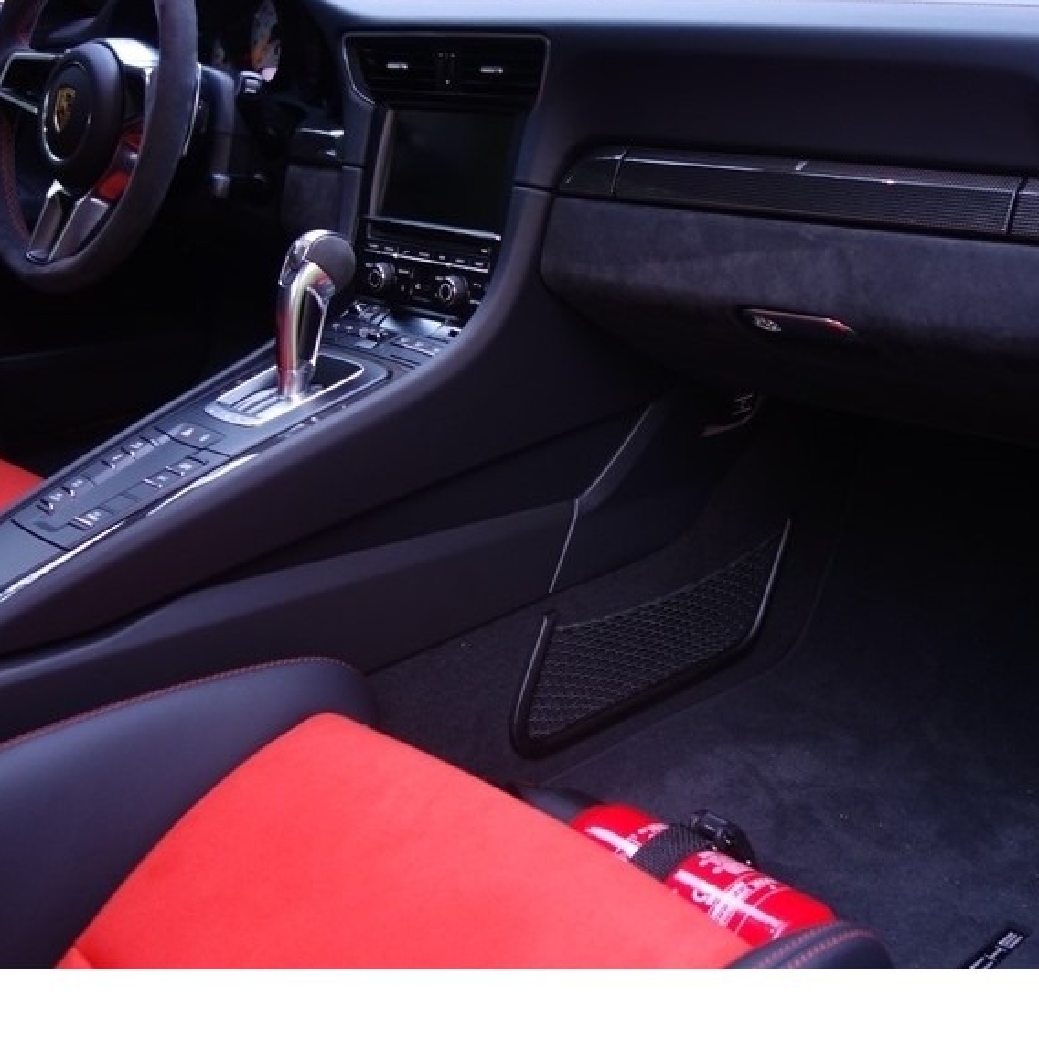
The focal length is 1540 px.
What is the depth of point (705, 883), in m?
1.592
